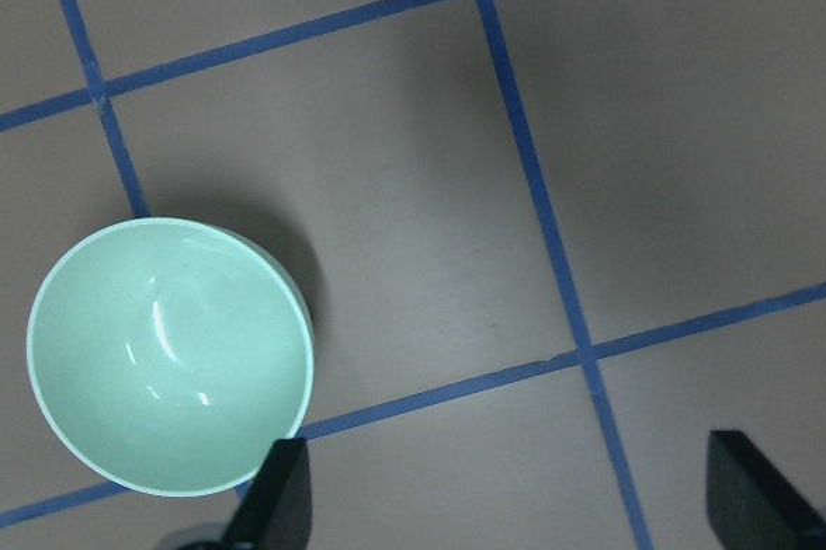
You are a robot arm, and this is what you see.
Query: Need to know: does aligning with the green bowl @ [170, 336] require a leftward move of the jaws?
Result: yes
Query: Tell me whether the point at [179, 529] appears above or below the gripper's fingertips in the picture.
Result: below
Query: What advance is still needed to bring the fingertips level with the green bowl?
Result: 226 millimeters
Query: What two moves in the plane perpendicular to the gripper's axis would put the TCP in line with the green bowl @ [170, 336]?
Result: 184 millimeters to the left; 41 millimeters down
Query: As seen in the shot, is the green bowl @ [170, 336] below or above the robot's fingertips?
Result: above
